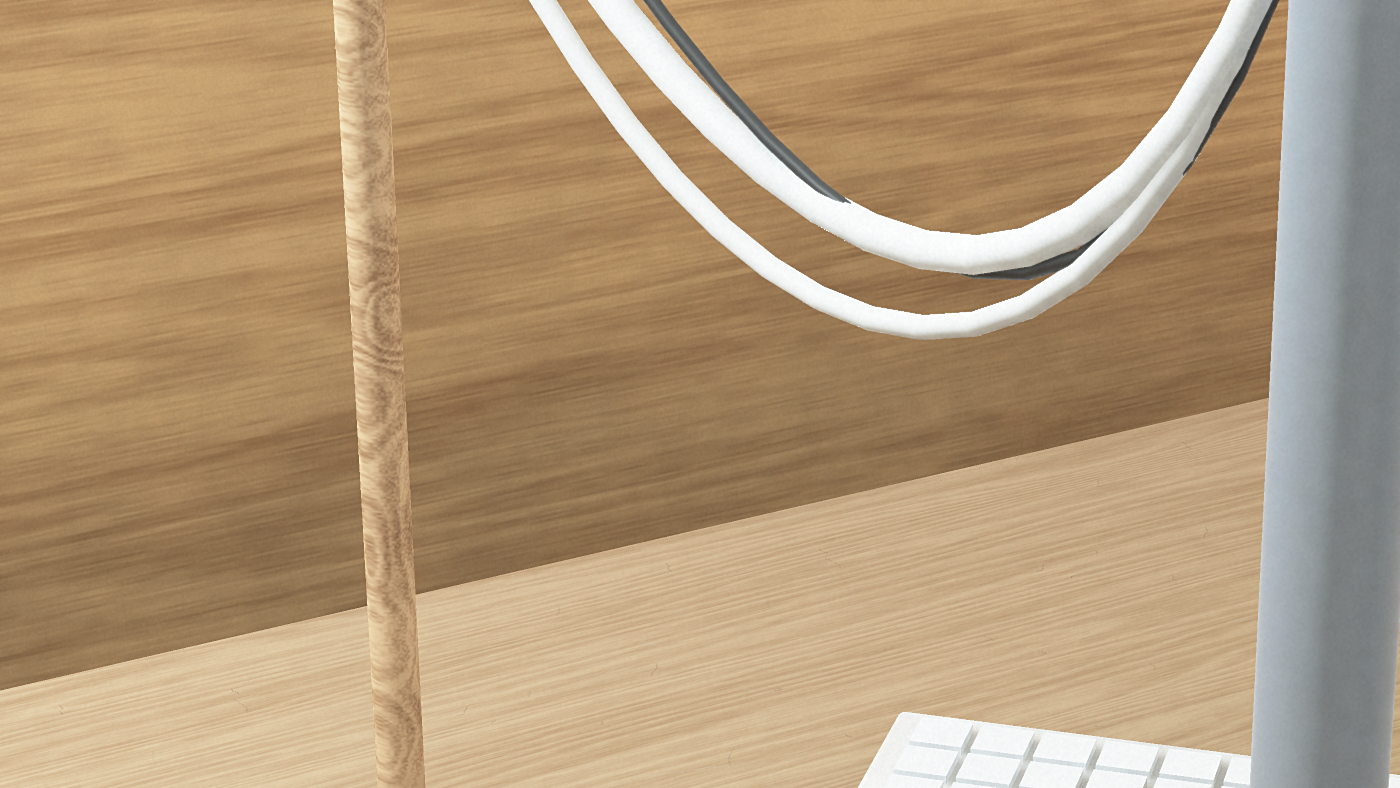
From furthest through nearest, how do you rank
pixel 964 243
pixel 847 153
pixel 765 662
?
pixel 847 153, pixel 765 662, pixel 964 243

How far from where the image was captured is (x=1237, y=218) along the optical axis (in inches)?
56.45

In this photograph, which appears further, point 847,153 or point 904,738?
point 847,153

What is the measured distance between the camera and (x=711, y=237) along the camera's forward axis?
4.310 feet

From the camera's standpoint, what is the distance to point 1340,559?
2.231ft

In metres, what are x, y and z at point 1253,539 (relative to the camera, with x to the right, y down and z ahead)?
(0.195, 0.051, 1.208)

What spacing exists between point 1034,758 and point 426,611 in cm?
24.0

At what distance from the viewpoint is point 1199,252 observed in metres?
1.430

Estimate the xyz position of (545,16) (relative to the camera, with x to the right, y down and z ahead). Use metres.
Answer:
(-0.037, -0.090, 0.819)

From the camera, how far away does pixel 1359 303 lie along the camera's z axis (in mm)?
660

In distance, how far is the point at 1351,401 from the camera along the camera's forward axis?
0.667 metres

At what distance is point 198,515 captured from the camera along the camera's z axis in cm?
124.8

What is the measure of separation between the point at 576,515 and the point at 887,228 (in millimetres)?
582

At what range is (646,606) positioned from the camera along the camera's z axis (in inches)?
45.84

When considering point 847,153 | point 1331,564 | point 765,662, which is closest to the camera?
point 1331,564

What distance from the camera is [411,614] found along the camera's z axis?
0.934 m

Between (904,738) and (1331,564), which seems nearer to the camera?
(1331,564)

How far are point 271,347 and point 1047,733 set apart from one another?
0.350 metres

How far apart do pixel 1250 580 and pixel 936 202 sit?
248 millimetres

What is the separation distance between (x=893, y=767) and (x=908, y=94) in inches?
15.18

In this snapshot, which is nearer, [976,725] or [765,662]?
[976,725]

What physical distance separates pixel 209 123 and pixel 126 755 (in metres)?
0.245

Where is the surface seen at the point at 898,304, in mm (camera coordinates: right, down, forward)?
(79, -36, 1366)
